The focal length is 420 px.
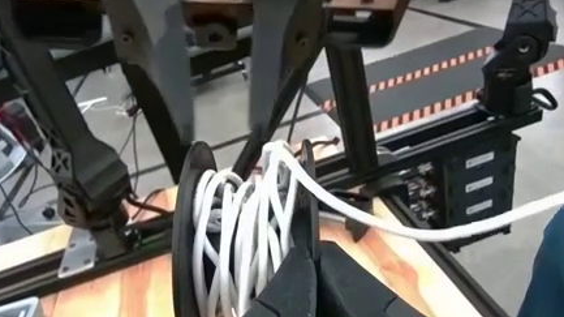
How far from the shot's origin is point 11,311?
51.4 centimetres

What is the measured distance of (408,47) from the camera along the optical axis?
3.26 metres

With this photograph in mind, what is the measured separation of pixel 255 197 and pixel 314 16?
98 mm

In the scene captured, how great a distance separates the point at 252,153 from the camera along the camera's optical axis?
21.60 inches

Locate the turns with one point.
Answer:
(270, 210)

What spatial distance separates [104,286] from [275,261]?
52.2 cm

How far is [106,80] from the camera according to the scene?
4.00m

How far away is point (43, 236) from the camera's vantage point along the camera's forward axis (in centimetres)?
70.0

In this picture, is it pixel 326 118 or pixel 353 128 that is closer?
pixel 353 128

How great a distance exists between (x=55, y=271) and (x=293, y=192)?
0.58 meters

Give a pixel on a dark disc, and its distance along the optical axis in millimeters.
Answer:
[192,266], 114 millimeters

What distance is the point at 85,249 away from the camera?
0.60 m

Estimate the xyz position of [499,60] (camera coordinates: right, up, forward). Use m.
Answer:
(0.304, 0.136, 0.603)

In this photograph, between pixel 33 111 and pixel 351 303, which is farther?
pixel 33 111

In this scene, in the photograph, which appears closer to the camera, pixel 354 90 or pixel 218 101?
pixel 354 90

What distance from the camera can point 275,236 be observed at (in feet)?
0.36

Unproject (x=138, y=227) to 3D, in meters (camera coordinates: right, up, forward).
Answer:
(-0.208, -0.100, 0.604)

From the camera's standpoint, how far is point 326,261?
0.295 feet

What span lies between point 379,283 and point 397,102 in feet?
8.23
